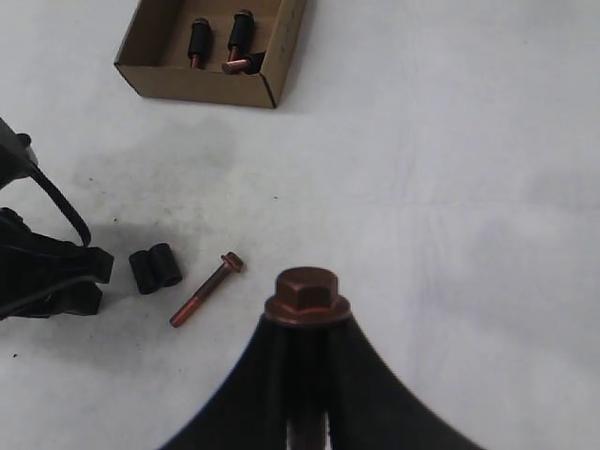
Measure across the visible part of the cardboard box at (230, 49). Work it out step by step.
Actual span ≈ 16.3 cm
Opposite edges: (123, 39), (292, 55)
Span in pixels = √((292 - 123)² + (55 - 39)²) = 170 px
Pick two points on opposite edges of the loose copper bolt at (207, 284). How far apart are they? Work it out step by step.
Actual span ≈ 7.2 cm
Opposite edges: (171, 317), (238, 257)
Span in pixels = √((238 - 171)² + (317 - 257)²) = 90 px
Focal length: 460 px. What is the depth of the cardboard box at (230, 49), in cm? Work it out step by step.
Distance = focal length × actual span / span in pixels = 460 × 16.3 / 170 = 44.1 cm
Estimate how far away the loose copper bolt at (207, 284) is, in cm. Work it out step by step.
Distance = focal length × actual span / span in pixels = 460 × 7.2 / 90 = 36.8 cm
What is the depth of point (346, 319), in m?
0.106
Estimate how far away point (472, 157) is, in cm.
38.8
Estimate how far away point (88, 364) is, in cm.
37.7
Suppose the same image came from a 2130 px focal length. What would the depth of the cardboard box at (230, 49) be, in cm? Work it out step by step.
Distance = focal length × actual span / span in pixels = 2130 × 16.3 / 170 = 204.2 cm
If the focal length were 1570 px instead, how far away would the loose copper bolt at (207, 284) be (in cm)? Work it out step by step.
Distance = focal length × actual span / span in pixels = 1570 × 7.2 / 90 = 125.6 cm
